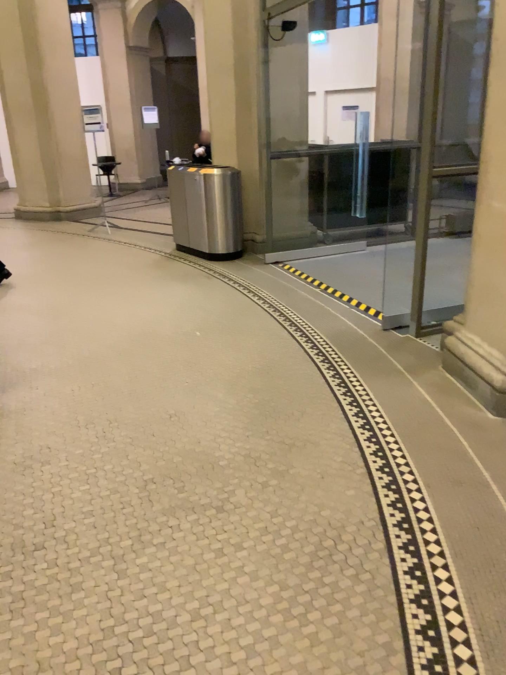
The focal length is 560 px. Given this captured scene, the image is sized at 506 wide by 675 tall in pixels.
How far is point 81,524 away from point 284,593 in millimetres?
884

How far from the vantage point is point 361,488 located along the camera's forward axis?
7.91 ft

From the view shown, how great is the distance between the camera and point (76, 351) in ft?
13.0

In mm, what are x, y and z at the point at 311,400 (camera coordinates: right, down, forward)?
(336, 402, 3180)

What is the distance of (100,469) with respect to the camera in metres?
2.62

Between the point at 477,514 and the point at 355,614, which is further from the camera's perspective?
the point at 477,514

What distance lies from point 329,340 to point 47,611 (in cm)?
263

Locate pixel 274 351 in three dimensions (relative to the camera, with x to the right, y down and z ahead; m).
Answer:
(0.15, 0.14, 3.88)

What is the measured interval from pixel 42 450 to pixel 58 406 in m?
0.47

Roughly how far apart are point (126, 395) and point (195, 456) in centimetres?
80

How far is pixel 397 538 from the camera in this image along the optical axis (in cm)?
211

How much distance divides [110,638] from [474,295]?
8.48 ft

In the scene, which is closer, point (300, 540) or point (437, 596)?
point (437, 596)

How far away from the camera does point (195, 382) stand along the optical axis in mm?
3449

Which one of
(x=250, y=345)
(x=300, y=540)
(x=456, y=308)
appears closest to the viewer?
(x=300, y=540)

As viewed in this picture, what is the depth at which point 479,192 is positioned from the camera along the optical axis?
121 inches

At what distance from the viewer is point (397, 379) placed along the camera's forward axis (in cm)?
339

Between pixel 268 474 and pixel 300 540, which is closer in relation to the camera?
pixel 300 540

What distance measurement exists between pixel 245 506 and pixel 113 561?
568 millimetres

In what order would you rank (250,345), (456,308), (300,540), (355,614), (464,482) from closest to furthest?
(355,614), (300,540), (464,482), (250,345), (456,308)

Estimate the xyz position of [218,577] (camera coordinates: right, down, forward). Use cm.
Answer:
(-12, 87, 197)

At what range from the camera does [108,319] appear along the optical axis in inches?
180

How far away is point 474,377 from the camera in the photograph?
3135 millimetres
